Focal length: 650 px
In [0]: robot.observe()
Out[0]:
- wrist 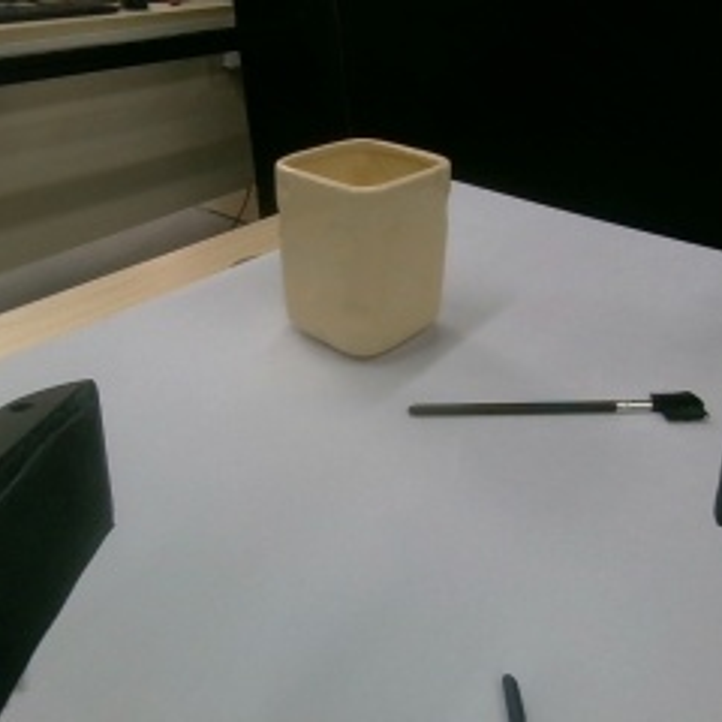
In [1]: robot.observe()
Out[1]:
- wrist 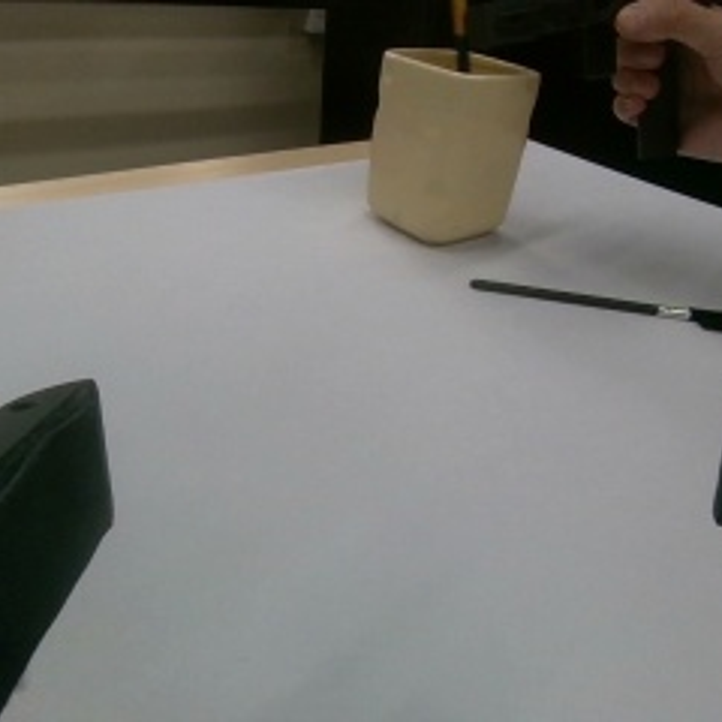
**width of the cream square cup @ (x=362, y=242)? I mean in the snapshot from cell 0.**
About 9.9 centimeters.

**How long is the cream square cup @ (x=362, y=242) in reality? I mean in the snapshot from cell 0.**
About 14.0 centimeters.

